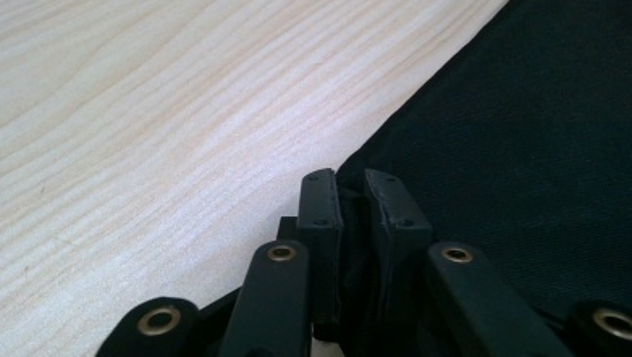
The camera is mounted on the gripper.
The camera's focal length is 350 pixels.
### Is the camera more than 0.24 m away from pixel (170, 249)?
no

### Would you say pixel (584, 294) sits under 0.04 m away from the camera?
no

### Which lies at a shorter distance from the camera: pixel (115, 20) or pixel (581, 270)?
pixel (581, 270)

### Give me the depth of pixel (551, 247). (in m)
about 0.095 m

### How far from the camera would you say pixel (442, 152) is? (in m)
about 0.114 m

